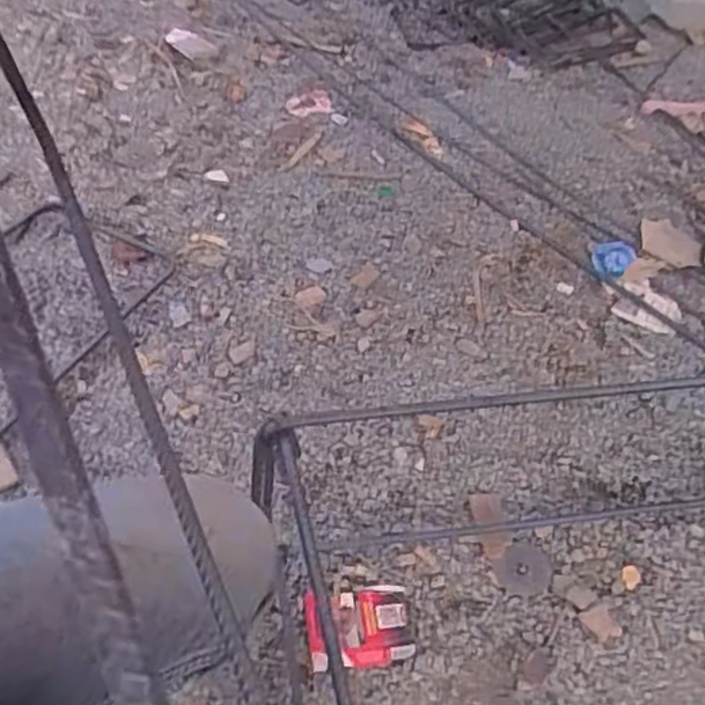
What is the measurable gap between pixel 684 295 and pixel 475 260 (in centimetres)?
34.9

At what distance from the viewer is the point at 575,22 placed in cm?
190.6

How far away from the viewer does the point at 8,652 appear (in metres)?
0.462

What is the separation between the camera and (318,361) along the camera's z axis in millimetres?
1054

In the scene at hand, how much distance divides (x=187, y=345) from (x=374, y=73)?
83.2 centimetres

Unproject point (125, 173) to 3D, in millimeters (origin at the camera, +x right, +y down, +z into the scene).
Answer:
(-372, -292, 1242)

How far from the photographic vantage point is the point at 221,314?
3.536 ft

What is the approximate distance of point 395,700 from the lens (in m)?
0.780

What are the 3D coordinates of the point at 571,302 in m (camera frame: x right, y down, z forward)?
(0.349, -0.080, 1.197)

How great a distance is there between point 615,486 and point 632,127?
0.936 meters

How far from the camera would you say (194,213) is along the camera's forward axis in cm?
120.6

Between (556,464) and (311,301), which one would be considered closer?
(556,464)

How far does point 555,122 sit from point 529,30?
15.91 inches

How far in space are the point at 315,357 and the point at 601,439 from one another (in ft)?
1.329

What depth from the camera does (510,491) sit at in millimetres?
949

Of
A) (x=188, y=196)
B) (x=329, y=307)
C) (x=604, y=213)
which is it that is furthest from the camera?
(x=604, y=213)

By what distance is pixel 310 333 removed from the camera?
3.537 ft

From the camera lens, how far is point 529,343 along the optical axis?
1122mm

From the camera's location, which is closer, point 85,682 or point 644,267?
point 85,682

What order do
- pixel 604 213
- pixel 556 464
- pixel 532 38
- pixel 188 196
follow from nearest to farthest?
pixel 556 464
pixel 188 196
pixel 604 213
pixel 532 38

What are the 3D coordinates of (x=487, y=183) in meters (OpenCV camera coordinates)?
(0.248, -0.311, 1.379)

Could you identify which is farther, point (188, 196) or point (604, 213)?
point (604, 213)

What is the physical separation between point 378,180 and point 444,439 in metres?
0.537
